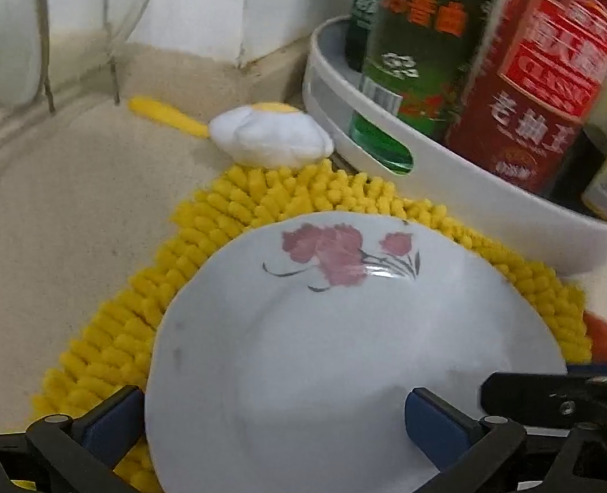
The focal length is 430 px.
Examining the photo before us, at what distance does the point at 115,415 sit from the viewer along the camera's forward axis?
0.104 metres

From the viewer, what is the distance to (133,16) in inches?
10.15

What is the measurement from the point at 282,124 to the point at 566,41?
145mm

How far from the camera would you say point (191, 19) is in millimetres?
253

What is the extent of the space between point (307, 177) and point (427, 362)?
110mm

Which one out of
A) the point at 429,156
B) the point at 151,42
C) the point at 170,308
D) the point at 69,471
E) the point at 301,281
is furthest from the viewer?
the point at 151,42

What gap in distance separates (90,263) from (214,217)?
6.4 centimetres

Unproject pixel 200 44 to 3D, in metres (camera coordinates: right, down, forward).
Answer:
(-0.067, -0.139, 0.263)

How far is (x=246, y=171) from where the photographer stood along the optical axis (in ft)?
0.725

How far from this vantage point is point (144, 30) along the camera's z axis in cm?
26.6

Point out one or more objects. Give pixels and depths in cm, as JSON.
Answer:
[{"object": "white plate", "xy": [338, 344], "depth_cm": 16.2}, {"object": "white-headed brush", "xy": [269, 138], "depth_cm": 21.3}, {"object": "yellow chenille mat", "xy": [143, 321], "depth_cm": 15.9}]

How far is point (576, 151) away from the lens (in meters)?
0.216

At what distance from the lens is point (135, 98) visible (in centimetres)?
28.2

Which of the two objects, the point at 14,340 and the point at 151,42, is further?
the point at 151,42

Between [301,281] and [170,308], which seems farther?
[301,281]

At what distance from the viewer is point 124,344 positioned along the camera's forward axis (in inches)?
5.87

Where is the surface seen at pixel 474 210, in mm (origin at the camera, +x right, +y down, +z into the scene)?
(88, -20, 209)

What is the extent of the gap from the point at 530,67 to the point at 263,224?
144 mm
